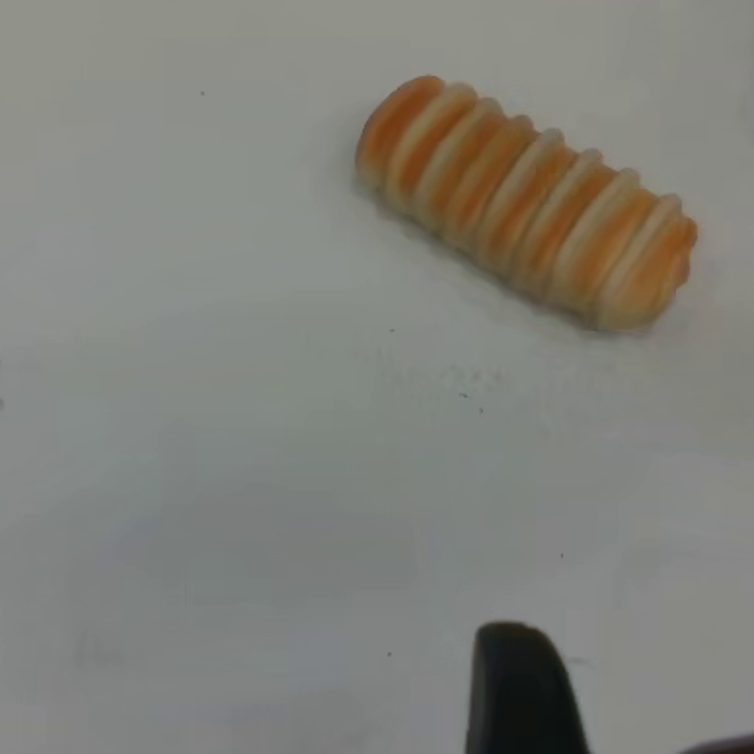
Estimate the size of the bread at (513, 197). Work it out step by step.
Actual size ~ 13.4 cm
Edge pixels: (369, 122), (679, 285)
Size in pixels = sqrt((679 - 369)**2 + (285 - 122)**2) = 350 px
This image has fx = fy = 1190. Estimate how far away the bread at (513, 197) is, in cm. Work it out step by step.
Depth = focal length * actual size / size in pixels = 1190 * 13.4 / 350 = 45.6 cm
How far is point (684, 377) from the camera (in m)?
0.454
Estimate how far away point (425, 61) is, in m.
0.539
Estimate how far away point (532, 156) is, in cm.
45.5
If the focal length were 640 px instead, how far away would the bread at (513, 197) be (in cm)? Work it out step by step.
Depth = focal length * actual size / size in pixels = 640 * 13.4 / 350 = 24.5 cm
